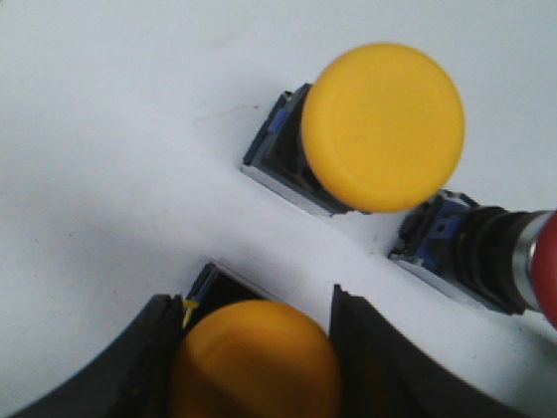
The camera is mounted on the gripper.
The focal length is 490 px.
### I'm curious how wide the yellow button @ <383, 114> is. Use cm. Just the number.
3.7

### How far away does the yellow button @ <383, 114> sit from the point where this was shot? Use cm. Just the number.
10.8

